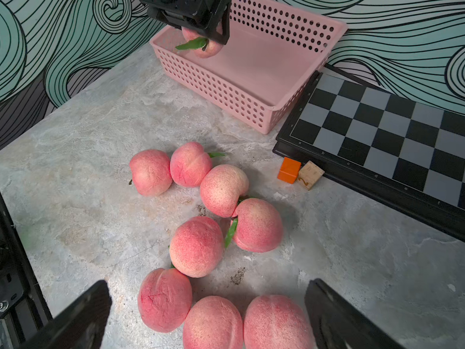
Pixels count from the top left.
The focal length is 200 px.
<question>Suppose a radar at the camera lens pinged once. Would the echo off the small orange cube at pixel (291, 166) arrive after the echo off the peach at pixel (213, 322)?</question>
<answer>Yes.</answer>
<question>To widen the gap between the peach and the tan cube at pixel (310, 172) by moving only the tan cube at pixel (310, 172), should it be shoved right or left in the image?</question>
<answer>Right.</answer>
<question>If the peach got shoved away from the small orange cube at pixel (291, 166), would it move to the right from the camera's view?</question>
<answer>No.</answer>
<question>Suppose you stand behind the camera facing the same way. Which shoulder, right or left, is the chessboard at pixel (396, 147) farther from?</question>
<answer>Left.</answer>
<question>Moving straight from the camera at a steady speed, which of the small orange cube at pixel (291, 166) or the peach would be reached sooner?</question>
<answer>The peach.</answer>
